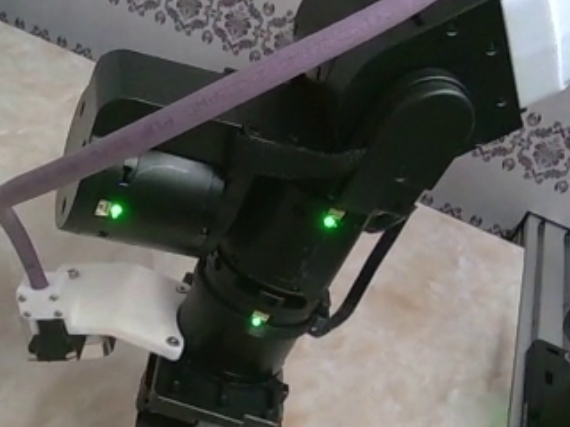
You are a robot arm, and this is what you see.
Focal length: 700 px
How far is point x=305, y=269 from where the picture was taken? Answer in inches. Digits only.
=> 11.2
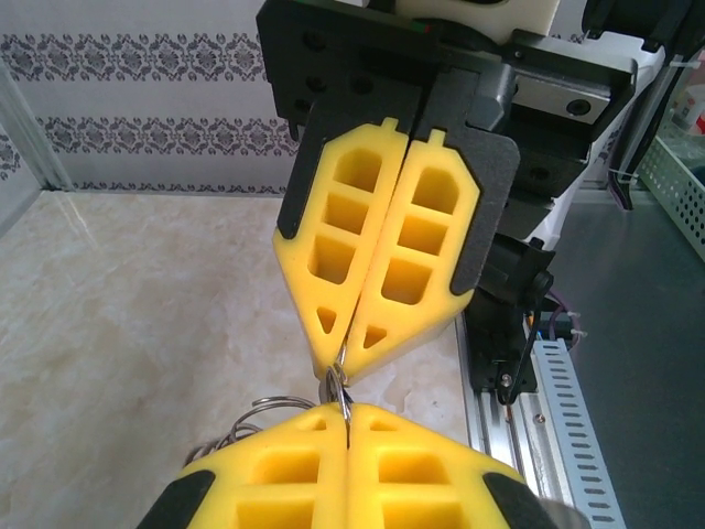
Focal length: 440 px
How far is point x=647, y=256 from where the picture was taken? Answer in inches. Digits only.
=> 24.2
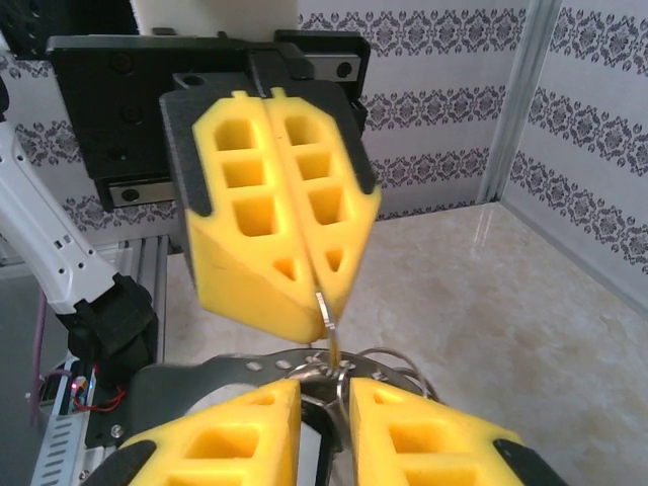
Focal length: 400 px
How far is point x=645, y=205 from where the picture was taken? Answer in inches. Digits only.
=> 24.5
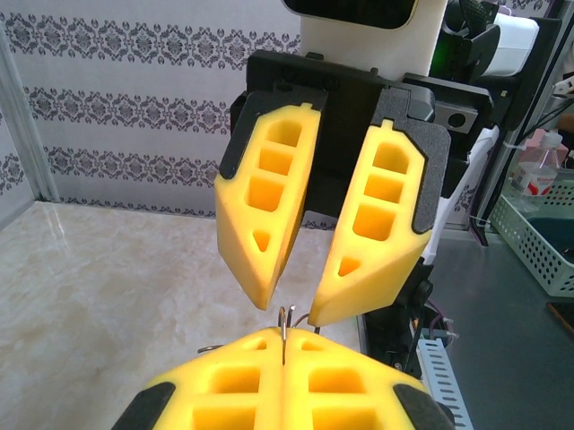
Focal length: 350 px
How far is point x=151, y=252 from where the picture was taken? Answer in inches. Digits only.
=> 26.8
